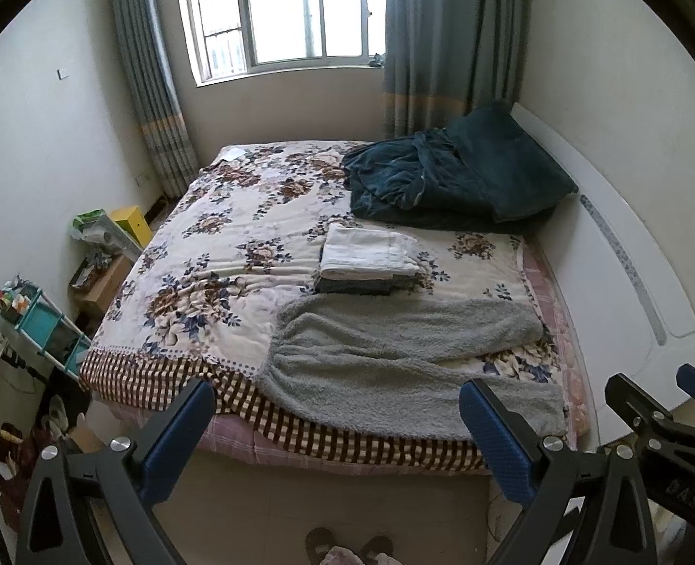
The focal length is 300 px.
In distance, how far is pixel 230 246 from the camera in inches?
44.49

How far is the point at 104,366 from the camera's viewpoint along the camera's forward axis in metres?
0.756

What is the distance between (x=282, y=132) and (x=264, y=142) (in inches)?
6.78

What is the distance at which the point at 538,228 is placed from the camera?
1178 mm

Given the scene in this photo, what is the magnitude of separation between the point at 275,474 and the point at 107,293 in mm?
1428

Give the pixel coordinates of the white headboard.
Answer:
(624,253)

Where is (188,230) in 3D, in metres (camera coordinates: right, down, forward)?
(-0.743, -0.248, 1.219)

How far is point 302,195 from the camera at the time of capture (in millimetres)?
1361

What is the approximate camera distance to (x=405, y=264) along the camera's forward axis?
3.043 feet

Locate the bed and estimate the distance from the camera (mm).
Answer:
(219, 253), 1107 mm

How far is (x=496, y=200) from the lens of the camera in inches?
44.16

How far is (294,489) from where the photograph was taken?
3.047 ft

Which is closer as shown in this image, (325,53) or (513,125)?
(513,125)

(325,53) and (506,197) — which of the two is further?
(325,53)

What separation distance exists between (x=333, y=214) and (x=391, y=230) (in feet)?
0.860

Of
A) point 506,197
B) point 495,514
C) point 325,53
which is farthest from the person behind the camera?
point 325,53

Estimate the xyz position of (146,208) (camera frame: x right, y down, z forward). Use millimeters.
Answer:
(-1708, -652, 2038)

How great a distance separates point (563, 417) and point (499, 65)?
6.244 feet

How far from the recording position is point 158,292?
980mm
